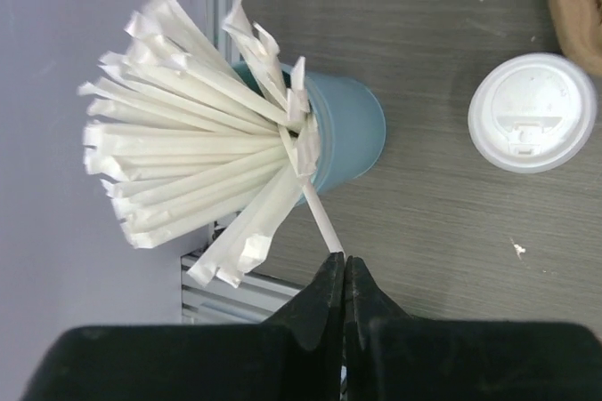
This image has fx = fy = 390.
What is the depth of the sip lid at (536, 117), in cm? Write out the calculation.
Real size ~ 9.2 cm
Edges: (491, 72), (574, 154)
Size in pixels = sqrt((574 - 491)**2 + (154 - 72)**2) = 117 px
Distance from the camera = focal length * real size / size in pixels = 390 * 9.2 / 117 = 30.7 cm
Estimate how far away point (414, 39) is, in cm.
35.8
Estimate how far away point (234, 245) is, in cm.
22.7
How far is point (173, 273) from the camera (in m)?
0.516
